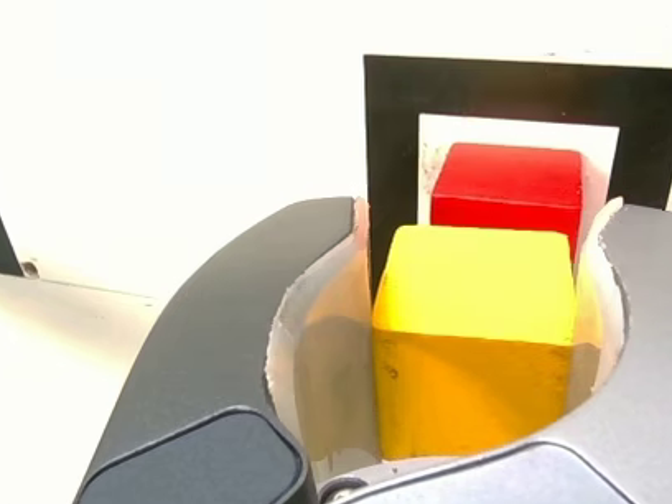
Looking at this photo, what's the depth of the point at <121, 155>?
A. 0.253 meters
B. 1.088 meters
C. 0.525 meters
A. 0.253 meters
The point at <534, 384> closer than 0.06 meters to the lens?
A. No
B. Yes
A. No
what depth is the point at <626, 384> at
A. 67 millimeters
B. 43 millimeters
A. 67 millimeters
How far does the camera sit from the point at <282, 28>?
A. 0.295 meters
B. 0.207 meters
B. 0.207 meters
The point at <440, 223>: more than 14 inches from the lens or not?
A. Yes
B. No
B. No
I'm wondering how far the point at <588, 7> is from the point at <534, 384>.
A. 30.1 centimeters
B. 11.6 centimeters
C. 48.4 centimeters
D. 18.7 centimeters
B. 11.6 centimeters
